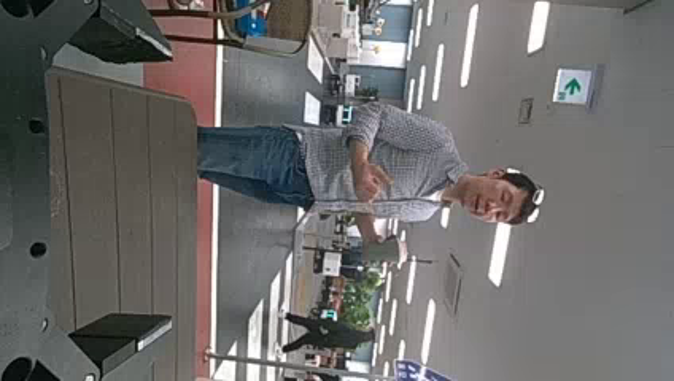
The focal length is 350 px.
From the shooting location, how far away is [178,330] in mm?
731

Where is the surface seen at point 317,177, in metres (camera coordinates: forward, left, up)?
(1.251, 0.080, 0.064)

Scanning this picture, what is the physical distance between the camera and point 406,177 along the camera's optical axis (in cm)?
124.9

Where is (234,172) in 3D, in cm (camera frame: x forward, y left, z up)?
(124.6, 37.8, 8.1)

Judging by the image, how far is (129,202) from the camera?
551 mm

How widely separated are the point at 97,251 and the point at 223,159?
2.541 feet

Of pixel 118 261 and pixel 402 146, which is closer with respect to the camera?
pixel 118 261

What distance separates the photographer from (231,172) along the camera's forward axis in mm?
1247

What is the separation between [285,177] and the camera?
1254mm

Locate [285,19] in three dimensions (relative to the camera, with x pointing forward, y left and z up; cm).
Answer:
(188.7, 29.6, 96.4)

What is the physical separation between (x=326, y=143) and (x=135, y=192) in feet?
2.530

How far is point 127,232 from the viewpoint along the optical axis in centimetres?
55.4

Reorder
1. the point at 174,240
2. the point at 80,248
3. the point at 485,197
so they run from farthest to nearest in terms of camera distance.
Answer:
the point at 485,197, the point at 174,240, the point at 80,248

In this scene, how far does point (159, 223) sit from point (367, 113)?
2.527 ft

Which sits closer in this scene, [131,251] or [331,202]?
[131,251]

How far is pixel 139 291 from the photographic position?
59.2 cm

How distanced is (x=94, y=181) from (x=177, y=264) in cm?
27.8

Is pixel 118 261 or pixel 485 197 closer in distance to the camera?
pixel 118 261

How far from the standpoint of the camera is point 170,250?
2.220 ft

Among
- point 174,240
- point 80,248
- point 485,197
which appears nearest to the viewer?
point 80,248

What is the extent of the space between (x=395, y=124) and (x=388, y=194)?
256 millimetres

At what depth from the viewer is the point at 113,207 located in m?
0.519

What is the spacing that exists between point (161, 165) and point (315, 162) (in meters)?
0.667
